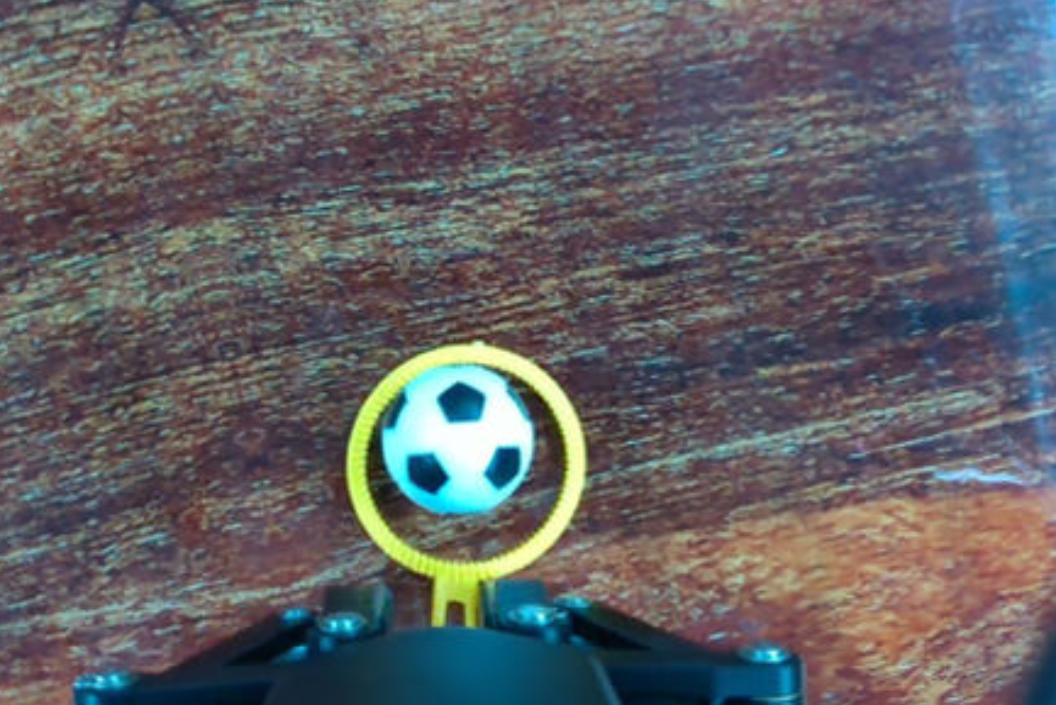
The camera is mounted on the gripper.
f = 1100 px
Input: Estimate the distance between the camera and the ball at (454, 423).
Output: 0.240 m
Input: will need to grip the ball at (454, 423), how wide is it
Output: 0.034 m
